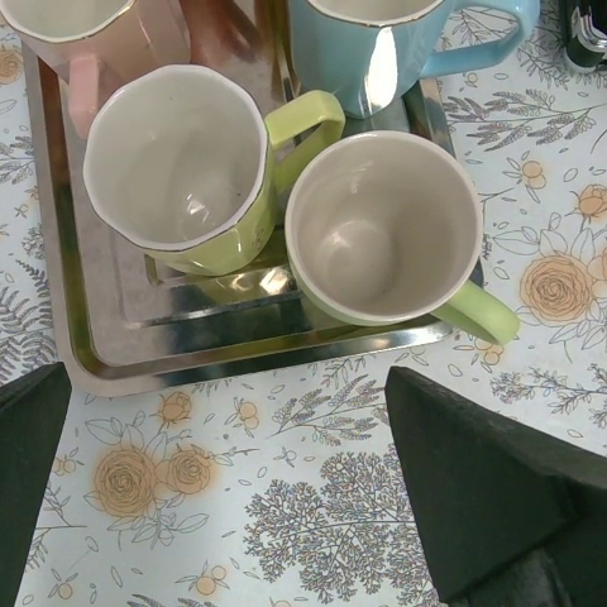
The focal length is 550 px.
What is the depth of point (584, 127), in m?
0.32
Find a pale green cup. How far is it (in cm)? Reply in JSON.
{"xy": [385, 211], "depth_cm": 30.8}
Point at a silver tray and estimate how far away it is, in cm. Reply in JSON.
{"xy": [161, 328], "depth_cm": 34.3}
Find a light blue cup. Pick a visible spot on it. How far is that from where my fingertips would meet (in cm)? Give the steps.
Where the fingertips would meet: at (224, 378), depth: about 14.9 cm
Light blue cup: at (362, 41), depth: about 24.0 cm
Forward = object depth - fingertip depth = 24.0 - 14.9 = 9.1 cm
Right of the fingertips: about 6.0 cm
Down from the fingertips: about -13.8 cm
Distance = sqrt(forward^2 + right^2 + down^2) = sqrt(9.1^2 + 6.0^2 + (-13.8)^2) = 17.6 cm
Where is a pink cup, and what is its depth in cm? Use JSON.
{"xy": [101, 41], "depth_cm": 25.4}
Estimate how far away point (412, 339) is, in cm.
31.3
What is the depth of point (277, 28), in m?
0.36
